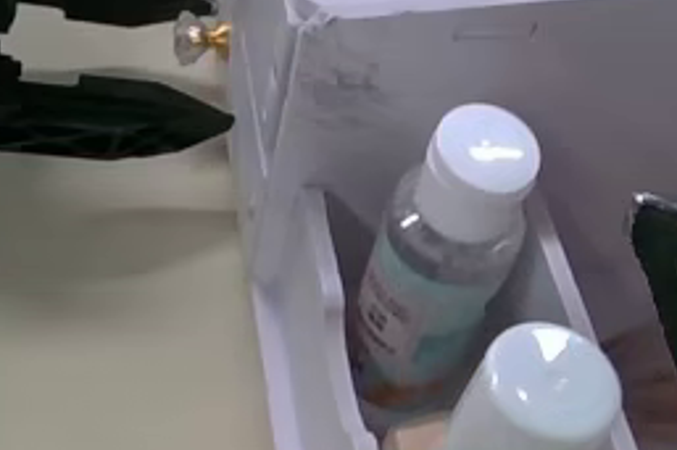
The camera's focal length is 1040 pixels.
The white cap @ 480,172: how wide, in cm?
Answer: 2.0 cm
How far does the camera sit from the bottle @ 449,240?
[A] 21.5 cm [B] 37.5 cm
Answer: A
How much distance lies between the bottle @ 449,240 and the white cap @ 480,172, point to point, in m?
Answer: 0.019 m
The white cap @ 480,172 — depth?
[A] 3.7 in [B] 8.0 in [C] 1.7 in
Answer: B
